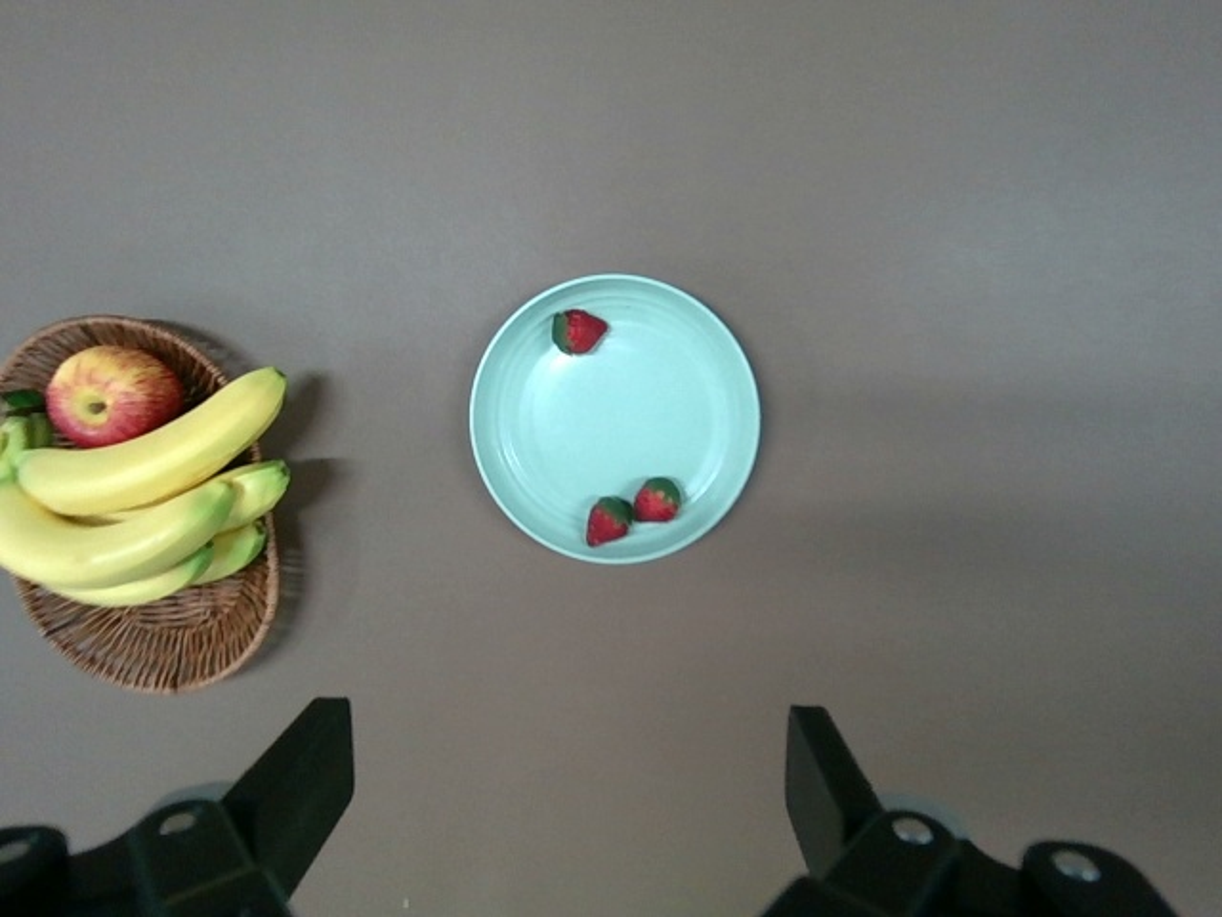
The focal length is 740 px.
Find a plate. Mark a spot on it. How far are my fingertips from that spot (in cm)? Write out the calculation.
Where the fingertips would meet: pixel (570, 746), depth: about 16.4 cm
Plate: pixel (569, 430), depth: about 53.2 cm
Ahead = object depth - fingertip depth = 53.2 - 16.4 = 36.8 cm
Right of the fingertips: about -2.3 cm
Down from the fingertips: about -8.8 cm
Distance = sqrt(ahead^2 + right^2 + down^2) = sqrt(36.8^2 + (-2.3)^2 + (-8.8)^2) = 37.9 cm
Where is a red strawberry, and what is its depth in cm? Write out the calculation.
Location: (579, 329)
Opposite edges: (554, 321), (596, 342)
Size in the image = sqrt((596 - 554)^2 + (342 - 321)^2) = 47 px
True size: about 3.2 cm
Distance = focal length * true size / size in the image = 740 * 3.2 / 47 = 50.4 cm
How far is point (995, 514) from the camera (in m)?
0.53
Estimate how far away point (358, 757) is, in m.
0.59
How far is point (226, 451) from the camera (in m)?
0.48
